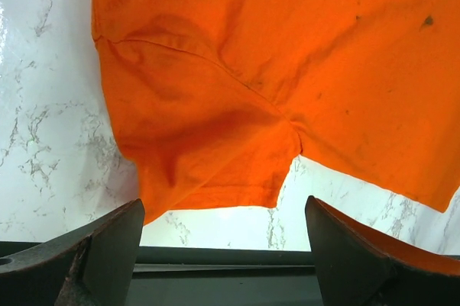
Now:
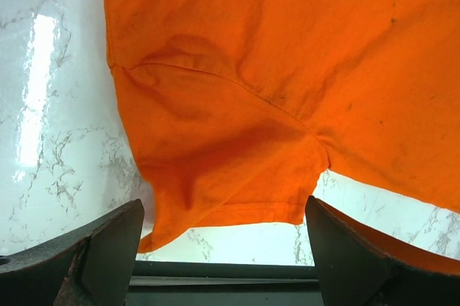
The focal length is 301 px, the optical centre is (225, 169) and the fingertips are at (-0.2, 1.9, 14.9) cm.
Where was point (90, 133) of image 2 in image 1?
[69, 109]
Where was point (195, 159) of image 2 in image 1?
[176, 139]
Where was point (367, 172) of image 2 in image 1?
[335, 159]
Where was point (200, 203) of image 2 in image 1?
[182, 182]
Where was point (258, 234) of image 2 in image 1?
[234, 217]
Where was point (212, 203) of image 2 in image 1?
[193, 183]
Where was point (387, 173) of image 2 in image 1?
[352, 160]
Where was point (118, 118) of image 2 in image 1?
[99, 94]
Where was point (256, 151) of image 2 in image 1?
[235, 134]
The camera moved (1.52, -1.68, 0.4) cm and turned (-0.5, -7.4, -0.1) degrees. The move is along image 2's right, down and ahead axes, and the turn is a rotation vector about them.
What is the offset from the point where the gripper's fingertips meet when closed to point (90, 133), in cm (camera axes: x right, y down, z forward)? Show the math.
In image 1: (69, 109)
Lens distortion: small
Without the rotation = (69, 109) rotated by (0.5, 7.4, 0.1) degrees = (115, 109)
Shift in x = 115 - 90 = 25 px
Pixels from centre = 115 - 225 = -110 px
Depth = (focal length * move right - pixels from centre * move ahead) / shift = (301 * 1.52 - (-110) * 0.4) / 25 = (457.52 - (-44)) / 25 = 501.52 / 25 = 20.1 cm
Right of the camera = (x - centre x) * depth / focal length = (90 - 225) * 20.1 / 301 = -9.0 cm
Down from the camera = (y - centre y) * depth / focal length = (133 - 169) * 20.1 / 301 = -2.4 cm
From the fingertips = (right, down, depth) - fingertips = (-9.0, -2.4, 20.1) - (-0.2, 1.9, 14.9) = (-8.8, -4.3, 5.2) cm
If I closed now, would that point be between the fingertips? no
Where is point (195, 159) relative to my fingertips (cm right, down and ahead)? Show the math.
In image 1: (176, 139)
Lens distortion: small
Without the rotation = (176, 139) rotated by (0.5, 7.4, 0.1) degrees = (215, 137)
Shift in y = 137 - 159 = -22 px
Pixels from centre = 137 - 169 = -32 px
Depth = (focal length * move down - pixels from centre * move ahead) / shift = (301 * (-1.68) - (-32) * 0.4) / (-22) = (-505.68 - (-12.8)) / (-22) = -492.88 / (-22) = 22.4 cm
Right of the camera = (x - centre x) * depth / focal length = (195 - 225) * 22.4 / 301 = -2.2 cm
Down from the camera = (y - centre y) * depth / focal length = (159 - 169) * 22.4 / 301 = -0.7 cm
From the fingertips = (right, down, depth) - fingertips = (-2.2, -0.7, 22.4) - (-0.2, 1.9, 14.9) = (-2.0, -2.6, 7.5) cm
If I closed now, would that point be between the fingertips? no
